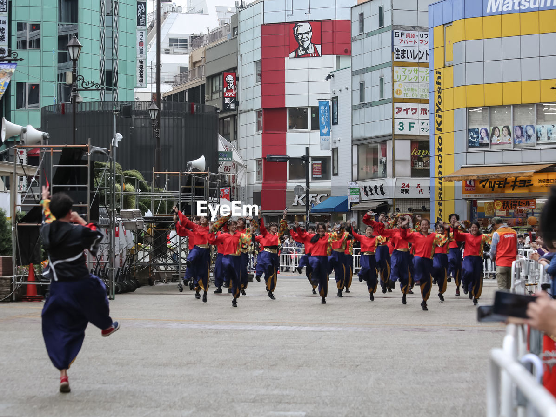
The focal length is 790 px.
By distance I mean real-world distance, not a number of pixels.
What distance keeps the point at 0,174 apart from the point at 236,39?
44458mm

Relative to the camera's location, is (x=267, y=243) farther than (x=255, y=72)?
No

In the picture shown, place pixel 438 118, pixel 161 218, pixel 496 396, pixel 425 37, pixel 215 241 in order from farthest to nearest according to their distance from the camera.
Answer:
1. pixel 425 37
2. pixel 438 118
3. pixel 161 218
4. pixel 215 241
5. pixel 496 396

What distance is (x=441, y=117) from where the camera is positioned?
3428 cm

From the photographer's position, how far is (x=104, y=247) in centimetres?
1890

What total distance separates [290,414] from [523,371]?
360 centimetres

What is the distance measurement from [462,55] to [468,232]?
54.4 feet

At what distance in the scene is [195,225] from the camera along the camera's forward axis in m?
18.8

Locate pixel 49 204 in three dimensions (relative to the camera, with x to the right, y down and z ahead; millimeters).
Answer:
(-2232, -39, 7661)

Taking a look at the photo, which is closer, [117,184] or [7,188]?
[117,184]

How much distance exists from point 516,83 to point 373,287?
15808 millimetres

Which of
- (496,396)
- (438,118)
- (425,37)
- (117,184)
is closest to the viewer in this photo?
(496,396)

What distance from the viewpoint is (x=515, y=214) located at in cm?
3103

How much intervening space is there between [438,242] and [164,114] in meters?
33.5

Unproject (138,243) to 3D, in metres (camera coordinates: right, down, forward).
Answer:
(-4.02, 1.01, 22.70)

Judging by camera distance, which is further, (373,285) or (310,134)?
(310,134)

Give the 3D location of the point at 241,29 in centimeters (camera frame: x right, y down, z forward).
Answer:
(-281, -1385, 6095)

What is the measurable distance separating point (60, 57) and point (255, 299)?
4062cm

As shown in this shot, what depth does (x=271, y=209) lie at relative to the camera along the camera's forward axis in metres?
58.5

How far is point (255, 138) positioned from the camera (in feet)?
197

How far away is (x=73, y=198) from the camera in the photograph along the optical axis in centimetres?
1713

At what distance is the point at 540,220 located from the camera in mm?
3214

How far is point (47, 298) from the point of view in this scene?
776 cm
